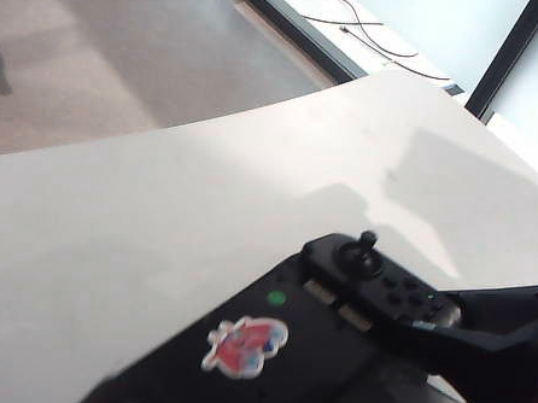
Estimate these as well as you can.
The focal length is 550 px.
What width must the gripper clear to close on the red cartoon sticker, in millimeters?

~37 millimeters

